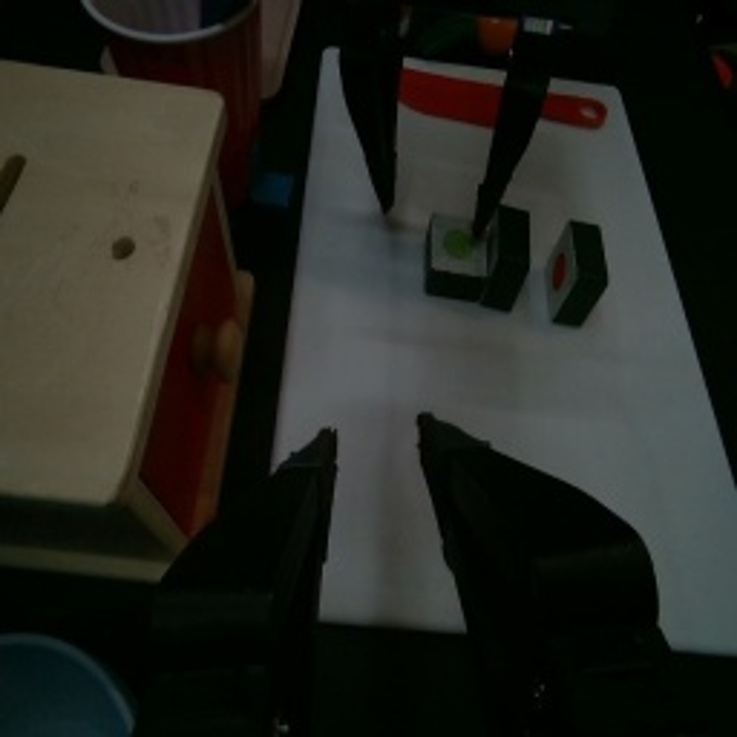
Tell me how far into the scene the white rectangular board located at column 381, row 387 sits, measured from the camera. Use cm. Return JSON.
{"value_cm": 27.9}
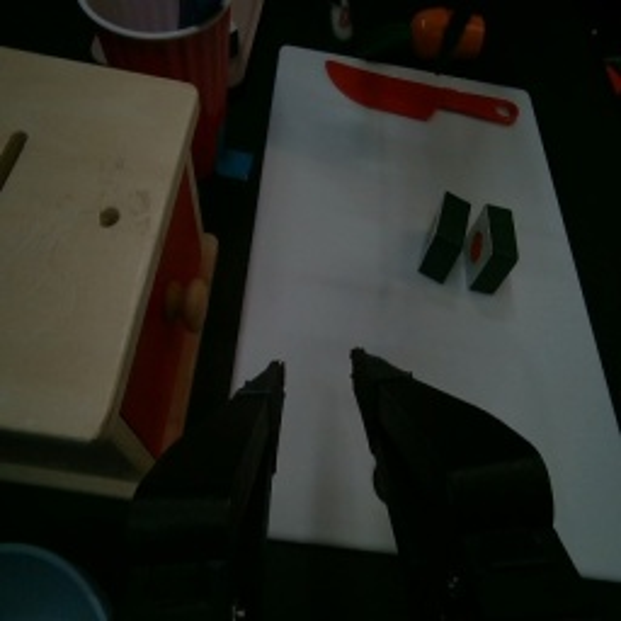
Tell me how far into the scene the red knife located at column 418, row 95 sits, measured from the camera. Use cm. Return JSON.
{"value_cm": 38.9}
